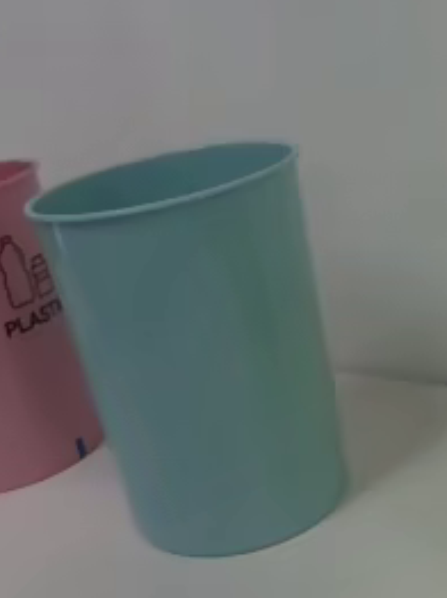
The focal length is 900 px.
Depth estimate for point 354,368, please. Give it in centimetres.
Around 72.3 centimetres.
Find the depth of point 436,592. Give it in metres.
Looks like 0.451 metres.
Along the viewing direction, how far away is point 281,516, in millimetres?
524 millimetres or so.
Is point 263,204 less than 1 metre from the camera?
Yes.
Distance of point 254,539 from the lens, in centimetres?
It's roughly 52.3 centimetres from the lens.
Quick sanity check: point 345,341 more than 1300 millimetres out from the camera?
No.
